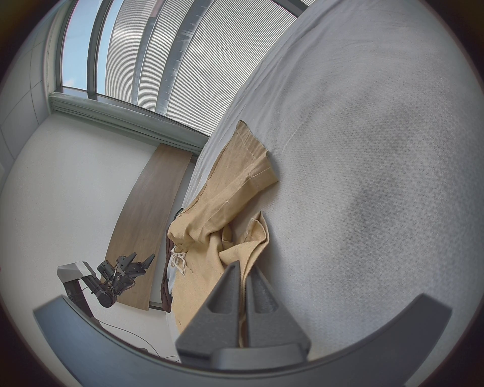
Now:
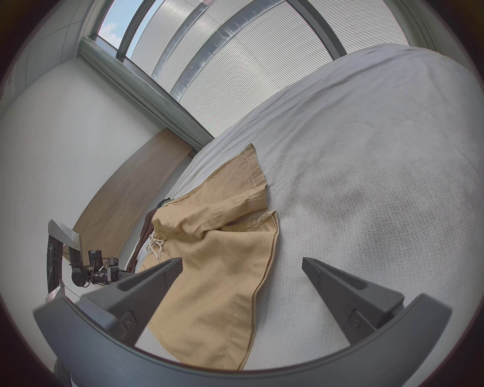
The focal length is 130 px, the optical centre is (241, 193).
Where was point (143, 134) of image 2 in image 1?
[142, 157]
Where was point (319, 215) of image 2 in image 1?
[359, 159]
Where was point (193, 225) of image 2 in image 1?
[198, 229]
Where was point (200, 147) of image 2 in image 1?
[199, 150]
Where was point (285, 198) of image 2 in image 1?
[297, 157]
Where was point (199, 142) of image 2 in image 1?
[197, 145]
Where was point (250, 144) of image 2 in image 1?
[240, 121]
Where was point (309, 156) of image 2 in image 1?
[310, 96]
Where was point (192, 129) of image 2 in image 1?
[186, 135]
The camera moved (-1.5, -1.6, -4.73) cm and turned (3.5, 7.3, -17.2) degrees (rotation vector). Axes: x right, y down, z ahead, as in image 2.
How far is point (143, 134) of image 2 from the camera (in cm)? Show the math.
In image 1: (142, 157)
Lens distortion: too large to triangulate
Estimated depth ≈ 109.0 cm
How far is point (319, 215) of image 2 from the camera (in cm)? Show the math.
In image 1: (359, 159)
Lens distortion: too large to triangulate
Estimated depth ≈ 10.9 cm
